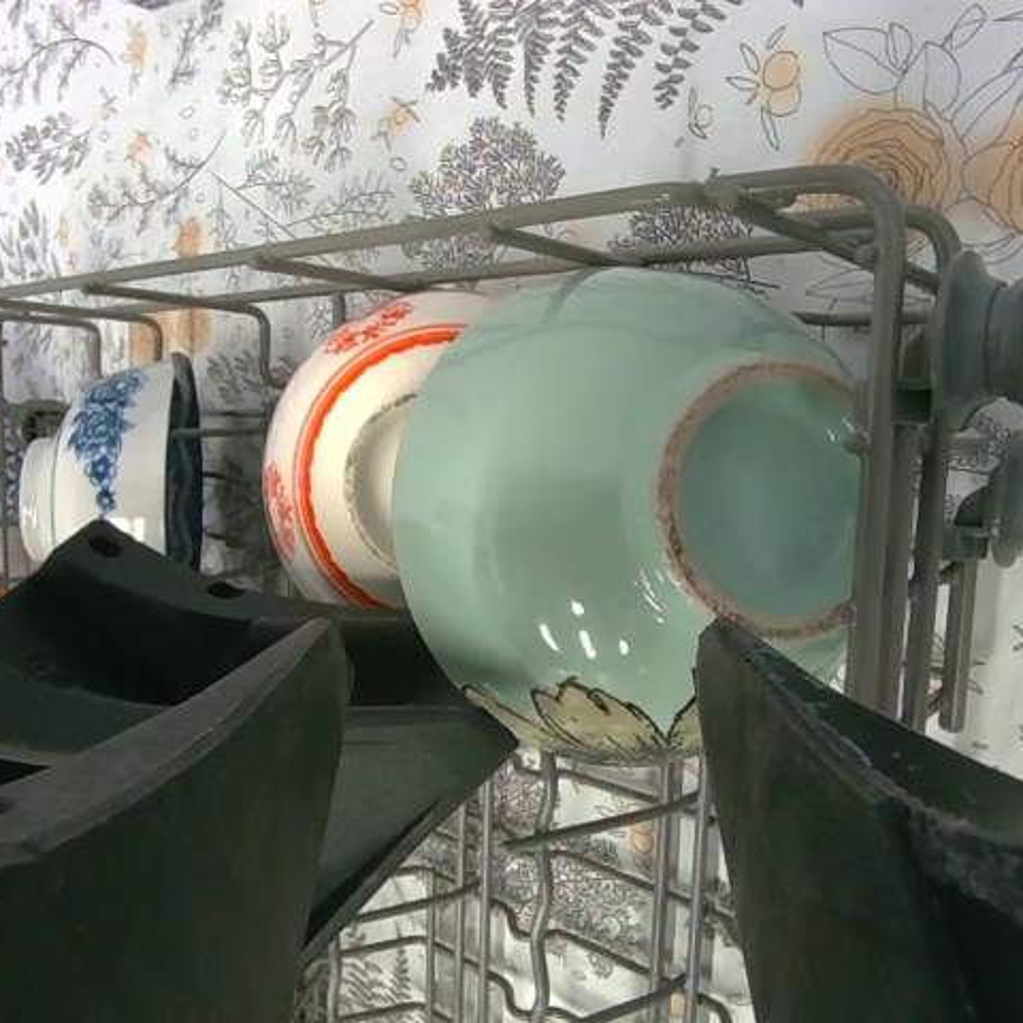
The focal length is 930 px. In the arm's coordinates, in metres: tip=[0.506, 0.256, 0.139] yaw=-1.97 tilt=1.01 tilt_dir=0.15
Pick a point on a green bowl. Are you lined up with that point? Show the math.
Green bowl: pixel (625, 491)
Where the gripper would land if lowered straight down: (630, 609)
Error right in the picture ≈ 0.000 m
Error up in the picture ≈ 0.023 m
Picture right, in the arm's axes = (cos(yaw), sin(yaw)) = (cos(-1.97), sin(-1.97)) = (-0.389, -0.921)
Picture up, in the arm's axes = (-sin(yaw), cos(yaw)) = (0.921, -0.389)
Move = error right × picture right + error up × picture up = 0.000 × (-0.389, -0.921) + 0.023 × (0.921, -0.389) = (0.021, -0.009) m
Goal = tip + move = (0.506, 0.256) + (0.021, -0.009) = (0.527, 0.247) m
Length of the move = √(0.021² + (-0.009)²) = 0.023 m
Lined up (within 0.02 m)? 0.023 ≥ 0.02, so no
